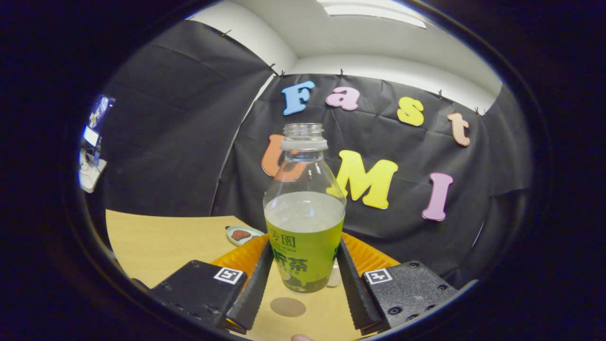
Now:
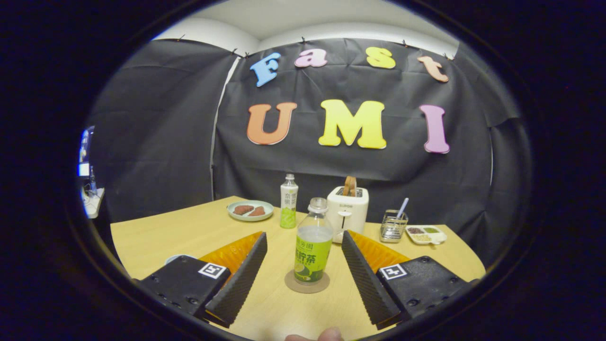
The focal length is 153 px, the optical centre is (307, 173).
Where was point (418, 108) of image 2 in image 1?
[429, 175]
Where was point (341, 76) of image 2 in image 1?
[367, 126]
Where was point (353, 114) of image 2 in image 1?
[366, 171]
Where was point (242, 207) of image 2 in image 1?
[240, 232]
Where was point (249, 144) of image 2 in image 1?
[260, 173]
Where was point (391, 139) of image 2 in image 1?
[394, 201]
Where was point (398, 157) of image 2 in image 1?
[396, 219]
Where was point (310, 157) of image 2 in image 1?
hidden
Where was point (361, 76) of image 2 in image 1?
[386, 130]
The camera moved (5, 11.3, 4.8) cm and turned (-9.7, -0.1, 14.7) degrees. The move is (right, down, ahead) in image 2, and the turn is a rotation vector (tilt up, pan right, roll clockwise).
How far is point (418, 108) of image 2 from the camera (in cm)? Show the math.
In image 1: (429, 175)
Lens distortion: too large to triangulate
Depth ≈ 53.0 cm
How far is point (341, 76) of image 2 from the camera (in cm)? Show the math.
In image 1: (367, 126)
Lens distortion: too large to triangulate
Depth ≈ 66.1 cm
